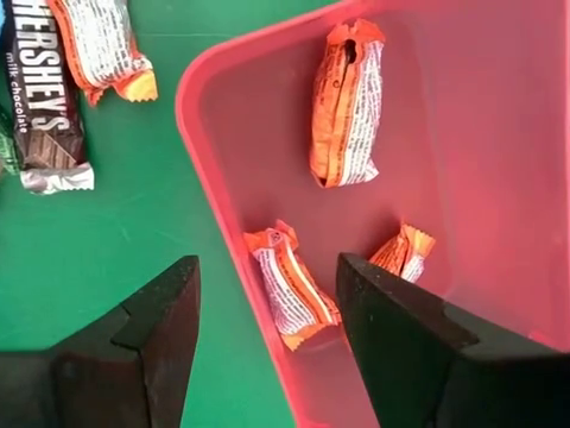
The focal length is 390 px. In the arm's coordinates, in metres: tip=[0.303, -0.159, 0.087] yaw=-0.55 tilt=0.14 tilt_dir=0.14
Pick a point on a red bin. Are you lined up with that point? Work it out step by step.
Red bin: at (493, 178)
Where the gripper would land: (232, 204)
Gap right in the image ≈ 0.120 m
Gap up in the image ≈ 0.015 m
Image right, in the arm's axes = (cos(yaw), sin(yaw)) = (cos(-0.55), sin(-0.55)) = (0.853, -0.523)
Image up, in the arm's axes = (-sin(yaw), cos(yaw)) = (0.523, 0.853)
Move = gap right * image right + gap up * image up = 0.120 * (0.853, -0.523) + 0.015 * (0.523, 0.853) = (0.110, -0.050) m
Goal = tip + move = (0.303, -0.159) + (0.110, -0.050) = (0.413, -0.209) m
Length of the move = sqrt(0.110^2 + (-0.050)^2) = 0.121 m
Lined up (within 0.02 m)? 0.121 >= 0.02, so no
